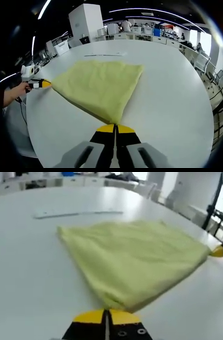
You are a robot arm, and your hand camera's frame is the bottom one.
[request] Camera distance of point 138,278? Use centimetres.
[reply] 17.3 centimetres
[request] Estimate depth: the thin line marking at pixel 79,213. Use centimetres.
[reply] 34.6 centimetres
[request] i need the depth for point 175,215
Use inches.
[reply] 23.3 inches
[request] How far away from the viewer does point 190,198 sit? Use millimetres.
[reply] 3410 millimetres
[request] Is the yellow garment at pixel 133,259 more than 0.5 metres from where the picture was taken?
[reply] no
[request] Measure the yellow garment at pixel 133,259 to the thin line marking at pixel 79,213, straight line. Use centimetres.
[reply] 22.7 centimetres
